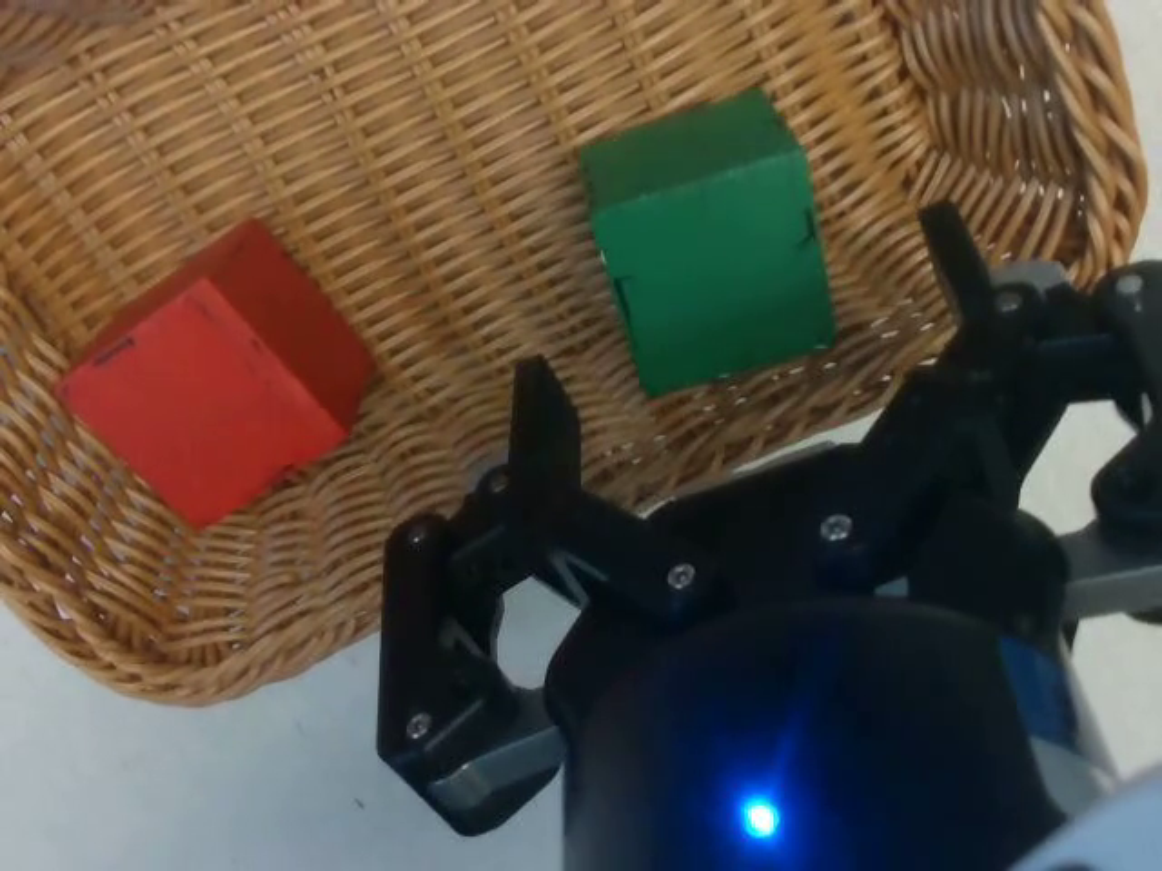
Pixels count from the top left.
For the wicker basket at pixel (362,111), the stationary target, which direction must the green block at pixel (712,242) be moved horizontally in the image?
=> Left
vertically in the picture, does the green block at pixel (712,242) go down or up to reach the wicker basket at pixel (362,111)?
=> Up
Horizontal direction for moving the green block at pixel (712,242) to the red block at pixel (220,372)? (left/right)
=> Left
With the wicker basket at pixel (362,111) as the reference, is the red block at pixel (220,372) down or up on screen?
=> Down
is the green block at pixel (712,242) less than 0.095 m across
=> Yes
